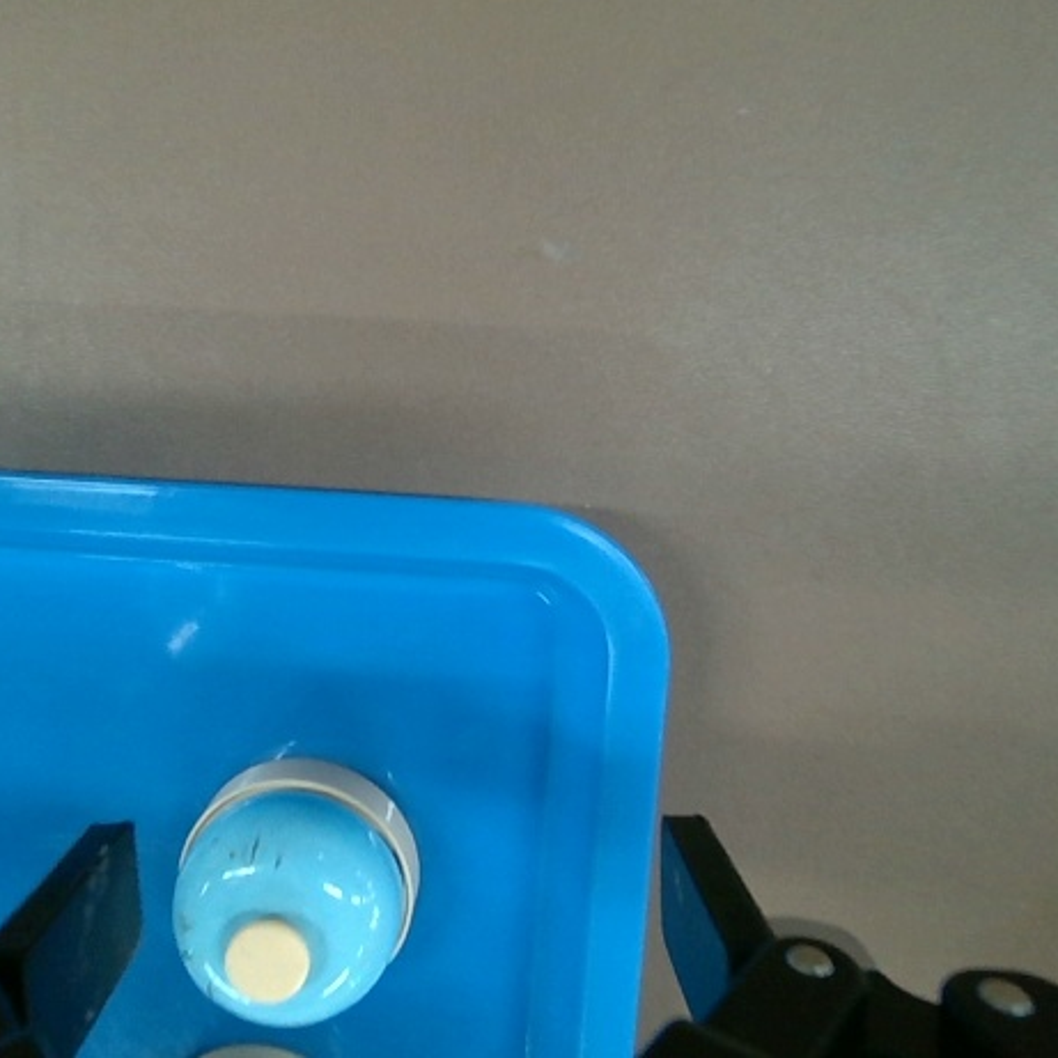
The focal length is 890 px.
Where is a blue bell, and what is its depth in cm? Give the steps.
Position in the image: (290, 896)
Endpoints: (179, 869), (411, 916)
Size in the image = √((411 - 179)² + (916 - 869)²) = 237 px
Physical size ≈ 6.0 cm
Depth = focal length · physical size / size in the image = 890 · 6.0 / 237 = 22.5 cm
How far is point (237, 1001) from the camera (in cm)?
21.4
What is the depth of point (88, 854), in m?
0.13
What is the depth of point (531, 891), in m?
0.24
